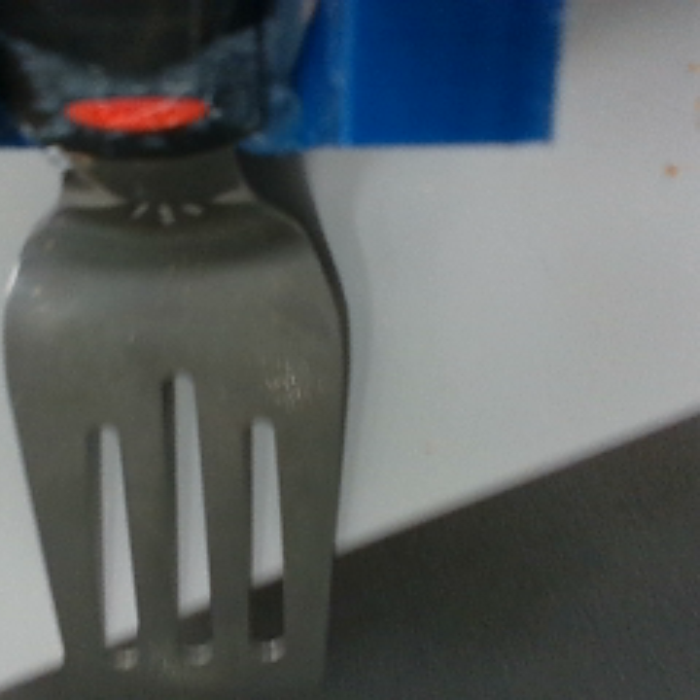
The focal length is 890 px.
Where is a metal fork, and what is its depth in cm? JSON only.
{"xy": [161, 272], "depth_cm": 8.8}
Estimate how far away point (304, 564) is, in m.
0.132
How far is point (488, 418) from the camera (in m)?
0.122
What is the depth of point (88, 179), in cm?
8.3
